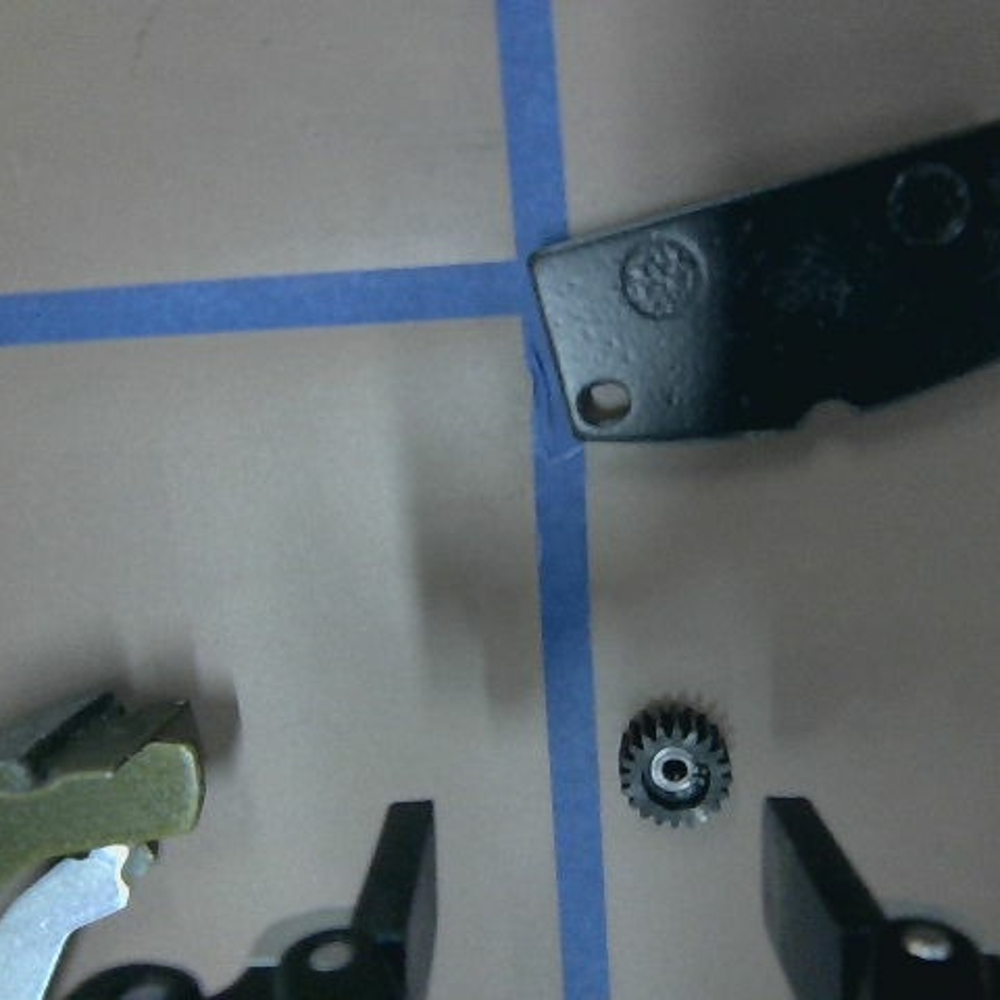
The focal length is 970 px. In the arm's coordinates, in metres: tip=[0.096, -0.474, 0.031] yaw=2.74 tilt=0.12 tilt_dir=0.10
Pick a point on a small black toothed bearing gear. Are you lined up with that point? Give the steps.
Small black toothed bearing gear: pixel (676, 771)
Where the gripper would land: (603, 754)
Error right in the picture: about 0.014 m
Error up in the picture: about 0.000 m
Picture right, in the arm's axes = (cos(yaw), sin(yaw)) = (cos(2.74), sin(2.74)) = (-0.920, 0.391)
Picture up, in the arm's axes = (-sin(yaw), cos(yaw)) = (-0.391, -0.920)
Move = error right * picture right + error up * picture up = 0.014 * (-0.920, 0.391) + 0.000 * (-0.391, -0.920) = (-0.013, 0.005) m
Target = tip + move = (0.096, -0.474) + (-0.013, 0.005) = (0.083, -0.469) m
Length of the move = sqrt((-0.013)^2 + 0.005^2) = 0.014 m
Lined up (within 0.02 m)? 0.014 < 0.02, so yes
